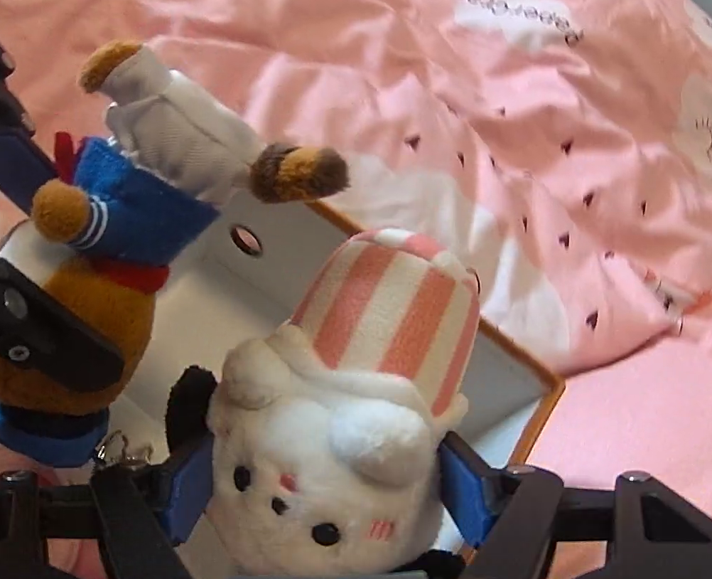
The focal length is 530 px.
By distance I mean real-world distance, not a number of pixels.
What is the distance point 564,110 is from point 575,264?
0.521 ft

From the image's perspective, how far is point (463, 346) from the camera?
13.9 cm

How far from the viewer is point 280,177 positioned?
0.137 m

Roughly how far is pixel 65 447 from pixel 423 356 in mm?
108

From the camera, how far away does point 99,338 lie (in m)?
0.122

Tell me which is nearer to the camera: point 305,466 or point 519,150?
point 305,466

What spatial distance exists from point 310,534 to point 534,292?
28.5cm

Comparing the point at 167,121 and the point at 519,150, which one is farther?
the point at 519,150

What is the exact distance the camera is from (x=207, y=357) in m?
0.309

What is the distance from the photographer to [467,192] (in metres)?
0.372

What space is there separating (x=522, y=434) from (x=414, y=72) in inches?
12.96

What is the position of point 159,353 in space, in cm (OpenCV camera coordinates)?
(-11.7, 3.7, 30.3)

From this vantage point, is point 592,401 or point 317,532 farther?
point 592,401

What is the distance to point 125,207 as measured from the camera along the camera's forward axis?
125 mm

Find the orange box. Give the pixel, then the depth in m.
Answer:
(548,399), 0.234 m

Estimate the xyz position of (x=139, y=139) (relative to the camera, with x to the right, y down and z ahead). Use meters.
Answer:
(-0.054, -0.039, 0.125)

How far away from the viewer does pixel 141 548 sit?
6.3 centimetres

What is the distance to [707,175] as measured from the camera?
0.548m

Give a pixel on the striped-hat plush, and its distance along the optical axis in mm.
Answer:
(345, 434), 116 mm
